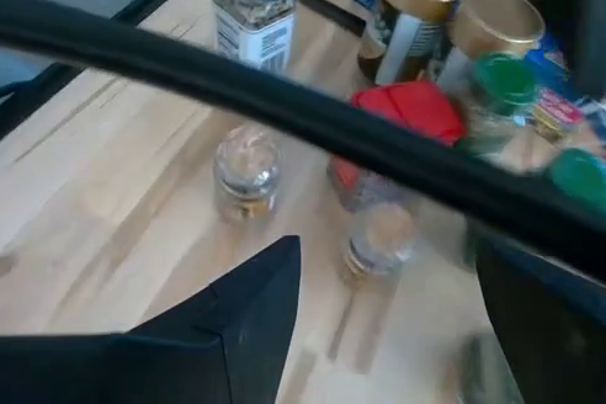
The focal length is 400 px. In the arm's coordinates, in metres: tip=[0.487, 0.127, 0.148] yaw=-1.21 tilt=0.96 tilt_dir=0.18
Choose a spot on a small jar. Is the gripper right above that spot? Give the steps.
Small jar: at (249, 153)
Spot straight below the gripper: (308, 355)
Gap right in the image ≈ -0.049 m
Gap up in the image ≈ 0.094 m
Image right, in the arm's axes = (cos(yaw), sin(yaw)) = (cos(-1.21), sin(-1.21)) = (0.353, -0.936)
Image up, in the arm's axes = (-sin(yaw), cos(yaw)) = (0.936, 0.353)
Move = gap right × image right + gap up × image up = -0.049 × (0.353, -0.936) + 0.094 × (0.936, 0.353) = (0.071, 0.079) m
Goal = tip + move = (0.487, 0.127) + (0.071, 0.079) = (0.558, 0.206) m
Distance to move = √(0.071² + 0.079²) = 0.106 m
Lined up (within 0.02 m)? 0.106 ≥ 0.02, so no
